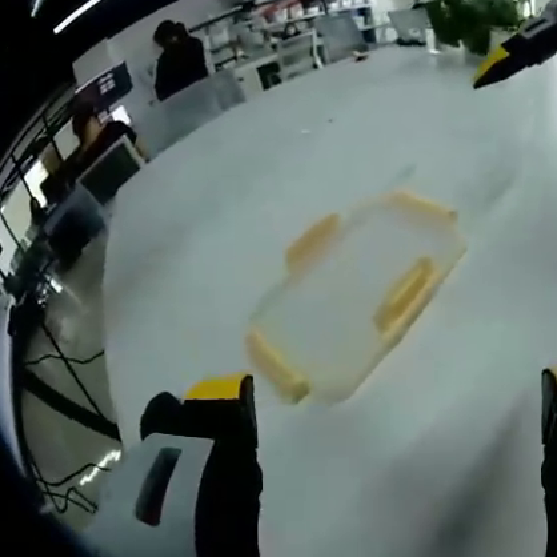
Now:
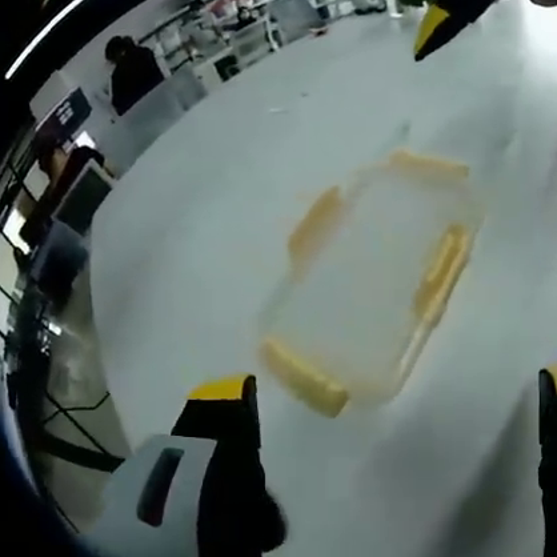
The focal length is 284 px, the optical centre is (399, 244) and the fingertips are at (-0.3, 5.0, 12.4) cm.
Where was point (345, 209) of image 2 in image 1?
[339, 237]
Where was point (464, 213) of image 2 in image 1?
[443, 252]
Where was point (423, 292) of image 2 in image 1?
[383, 314]
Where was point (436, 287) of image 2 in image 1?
[398, 311]
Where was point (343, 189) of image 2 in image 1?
[342, 218]
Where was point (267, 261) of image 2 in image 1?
[265, 265]
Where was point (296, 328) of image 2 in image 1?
[280, 327]
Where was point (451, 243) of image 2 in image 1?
[418, 276]
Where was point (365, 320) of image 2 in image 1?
[338, 330]
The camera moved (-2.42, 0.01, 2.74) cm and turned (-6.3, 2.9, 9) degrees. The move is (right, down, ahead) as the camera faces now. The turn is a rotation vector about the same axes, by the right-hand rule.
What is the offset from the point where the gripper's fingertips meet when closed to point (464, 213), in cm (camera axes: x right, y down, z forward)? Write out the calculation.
In image 1: (443, 252)
Lens distortion: small
With the camera's turn undone = (443, 252) rotated by (6.3, -2.9, -9) degrees = (427, 215)
Parallax in x = 427 - 464 = -37 px
Pixels from centre = 427 - 399 = 28 px
Depth = (focal length * move right - pixels from centre * move ahead) / parallax = (284 * (-2.42) - 28 * 2.74) / (-37) = (-687.28 - 76.72) / (-37) = -764 / (-37) = 20.6 cm
Right of the camera = (x - centre x) * depth / focal length = (464 - 399) * 20.6 / 284 = 4.7 cm
Down from the camera = (y - centre y) * depth / focal length = (213 - 244) * 20.6 / 284 = -2.2 cm
Offset = (right, down, depth) - fingertips = (4.7, -2.2, 20.6) - (-0.3, 5.0, 12.4) = (5.0, -7.2, 8.2) cm
Between the fingers? no
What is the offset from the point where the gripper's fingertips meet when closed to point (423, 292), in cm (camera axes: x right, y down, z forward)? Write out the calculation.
In image 1: (383, 314)
Lens distortion: small
With the camera's turn undone = (383, 314) rotated by (6.3, -2.9, -9) degrees = (378, 285)
Parallax in x = 378 - 423 = -45 px
Pixels from centre = 378 - 399 = -21 px
Depth = (focal length * move right - pixels from centre * move ahead) / parallax = (284 * (-2.42) - (-21) * 2.74) / (-45) = (-687.28 - (-57.54)) / (-45) = -629.74 / (-45) = 14.0 cm
Right of the camera = (x - centre x) * depth / focal length = (423 - 399) * 14.0 / 284 = 1.2 cm
Down from the camera = (y - centre y) * depth / focal length = (292 - 244) * 14.0 / 284 = 2.4 cm
Offset = (right, down, depth) - fingertips = (1.2, 2.4, 14.0) - (-0.3, 5.0, 12.4) = (1.5, -2.6, 1.6) cm
Between the fingers? no
